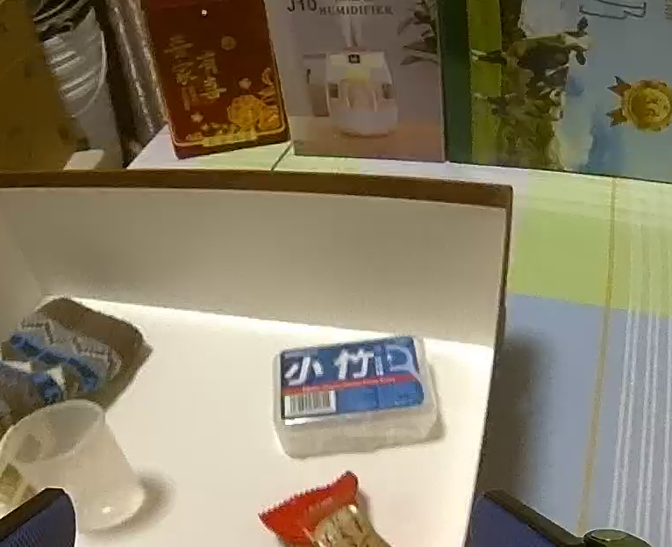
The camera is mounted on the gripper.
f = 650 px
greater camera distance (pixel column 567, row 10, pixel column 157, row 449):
pixel column 567, row 10
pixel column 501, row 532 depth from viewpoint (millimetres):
111
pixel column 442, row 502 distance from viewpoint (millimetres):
316
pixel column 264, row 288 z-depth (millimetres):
405
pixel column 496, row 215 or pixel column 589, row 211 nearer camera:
pixel column 496, row 215
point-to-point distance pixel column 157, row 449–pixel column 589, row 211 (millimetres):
359
